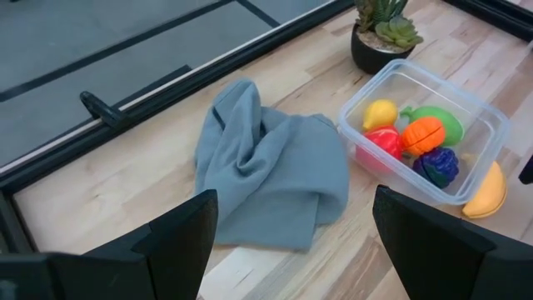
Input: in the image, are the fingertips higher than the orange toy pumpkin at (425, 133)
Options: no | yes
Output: no
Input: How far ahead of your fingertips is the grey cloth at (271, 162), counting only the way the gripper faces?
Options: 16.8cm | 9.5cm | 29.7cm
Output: 16.8cm
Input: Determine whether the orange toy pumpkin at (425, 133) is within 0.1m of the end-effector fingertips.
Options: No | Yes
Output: No
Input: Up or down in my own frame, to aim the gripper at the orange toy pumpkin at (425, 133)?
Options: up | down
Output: down
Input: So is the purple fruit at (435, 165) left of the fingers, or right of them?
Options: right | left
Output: right
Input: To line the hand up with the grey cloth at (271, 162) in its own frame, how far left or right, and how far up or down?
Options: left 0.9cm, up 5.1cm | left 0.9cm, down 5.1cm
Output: left 0.9cm, down 5.1cm
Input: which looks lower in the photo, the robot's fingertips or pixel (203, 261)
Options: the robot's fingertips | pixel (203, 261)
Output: pixel (203, 261)
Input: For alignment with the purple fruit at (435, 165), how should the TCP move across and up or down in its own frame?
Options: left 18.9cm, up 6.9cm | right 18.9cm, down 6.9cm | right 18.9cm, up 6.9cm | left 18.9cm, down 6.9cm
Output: right 18.9cm, down 6.9cm
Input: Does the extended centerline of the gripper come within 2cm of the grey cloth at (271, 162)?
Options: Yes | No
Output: No
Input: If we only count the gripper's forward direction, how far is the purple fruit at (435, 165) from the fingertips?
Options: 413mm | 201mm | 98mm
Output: 201mm
